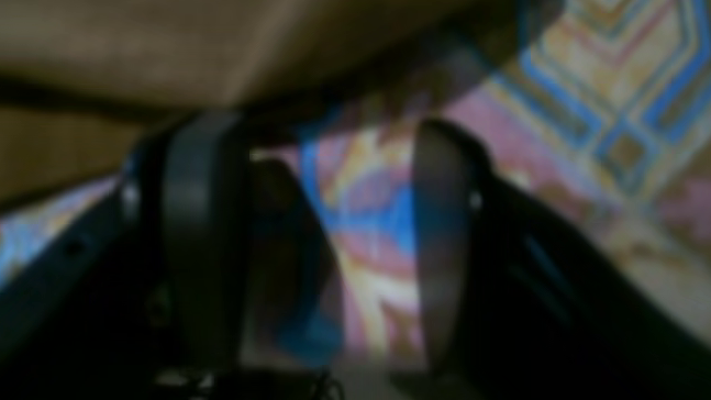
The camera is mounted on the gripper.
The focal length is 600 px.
please estimate depth for the spot at (422, 104)
Answer in inches.
Depth: 5.0 inches.
If I'm looking through this camera, how far away is the spot at (386, 180) in inches?
Depth: 4.9 inches.
Which of the spot at (24, 48) and the spot at (526, 281) is at the front, depth-wise?
That would be the spot at (526, 281).
Please tell me the depth of the spot at (436, 192) as seen from the camera. Answer in inches.
I'd estimate 4.0 inches.
Find the distance between the spot at (111, 97) and the camera. Answer in inches.
Somewhere near 5.0 inches.
How far away does the spot at (450, 77) sit from the point where this was shot in inches?
5.1 inches, roughly.
